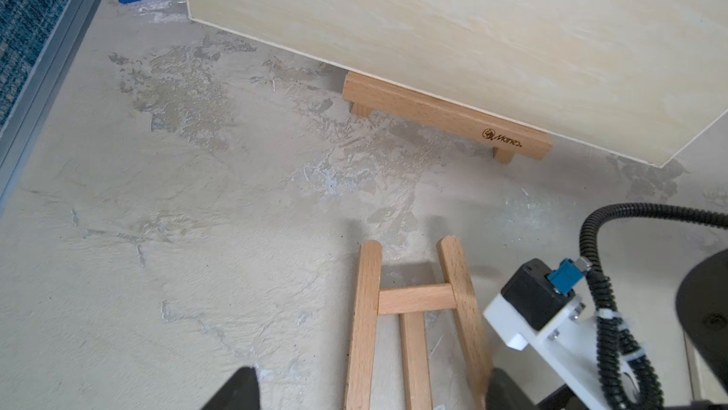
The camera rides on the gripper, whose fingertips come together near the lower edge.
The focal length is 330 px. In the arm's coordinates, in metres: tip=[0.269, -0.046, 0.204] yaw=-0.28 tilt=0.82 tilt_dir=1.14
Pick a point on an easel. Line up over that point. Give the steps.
Easel: at (360, 373)
Going straight down, the gripper lands at: (339, 346)
Gap right in the picture ~ 0.015 m
Gap up in the picture ~ -0.017 m
Picture right, in the arm's axes = (cos(yaw), sin(yaw)) = (cos(-0.28), sin(-0.28)) = (0.961, -0.276)
Picture up, in the arm's axes = (-sin(yaw), cos(yaw)) = (0.276, 0.961)
Move = gap right * picture right + gap up * picture up = 0.015 * (0.961, -0.276) + (-0.017) * (0.276, 0.961) = (0.010, -0.020) m
New position = tip + move = (0.269, -0.046) + (0.010, -0.020) = (0.279, -0.066) m
Distance to move = sqrt(0.010**2 + (-0.020)**2) = 0.022 m
Lined up before the move (within 0.02 m)? 0.022 >= 0.02, so no
